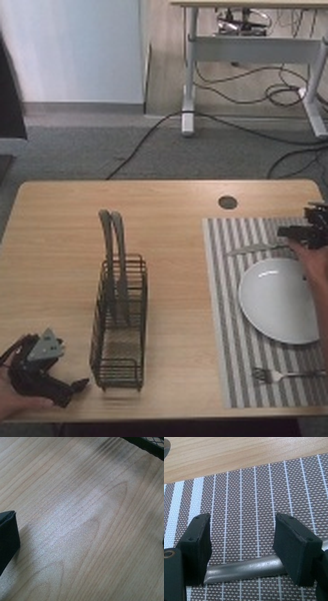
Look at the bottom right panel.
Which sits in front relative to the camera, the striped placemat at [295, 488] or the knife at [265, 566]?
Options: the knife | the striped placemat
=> the knife
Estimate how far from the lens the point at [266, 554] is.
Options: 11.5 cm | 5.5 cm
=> 11.5 cm
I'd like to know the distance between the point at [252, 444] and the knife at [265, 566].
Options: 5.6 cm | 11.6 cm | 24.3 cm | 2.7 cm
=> 11.6 cm
